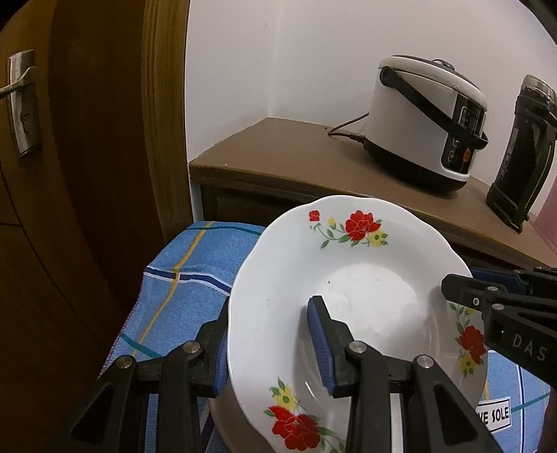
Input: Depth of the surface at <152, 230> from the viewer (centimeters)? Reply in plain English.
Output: Roughly 24.9 centimeters from the viewpoint.
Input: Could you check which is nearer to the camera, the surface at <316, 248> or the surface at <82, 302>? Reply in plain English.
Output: The surface at <316, 248>, by the look of it.
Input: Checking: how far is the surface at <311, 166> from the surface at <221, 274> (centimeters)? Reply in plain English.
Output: The distance is about 19.5 centimeters.
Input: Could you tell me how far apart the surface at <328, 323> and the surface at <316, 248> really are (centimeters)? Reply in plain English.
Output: Looks like 5.5 centimeters.
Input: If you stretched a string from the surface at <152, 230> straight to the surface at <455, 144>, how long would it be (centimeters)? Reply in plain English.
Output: About 42.7 centimeters apart.
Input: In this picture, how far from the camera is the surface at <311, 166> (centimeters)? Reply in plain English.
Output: Looks like 30.9 centimeters.
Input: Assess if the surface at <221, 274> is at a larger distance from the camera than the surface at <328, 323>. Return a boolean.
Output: True
